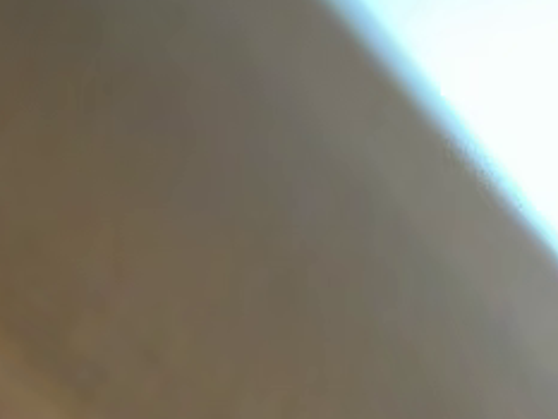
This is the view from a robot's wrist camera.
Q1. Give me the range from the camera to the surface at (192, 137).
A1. approximately 39.9 cm

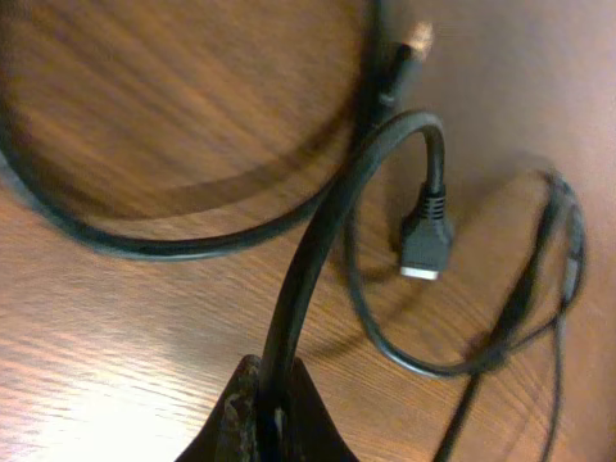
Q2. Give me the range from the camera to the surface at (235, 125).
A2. approximately 12.2 cm

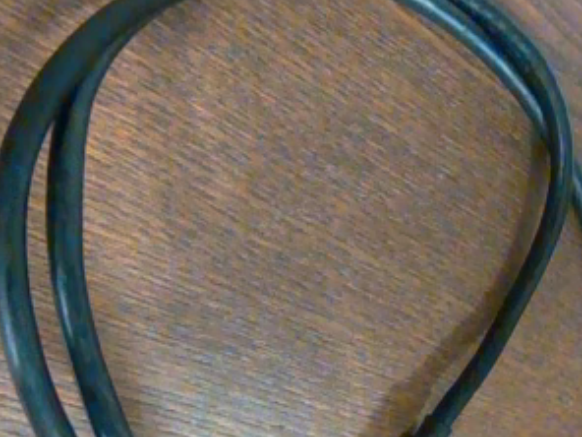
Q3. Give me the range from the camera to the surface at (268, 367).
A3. approximately 15.2 cm

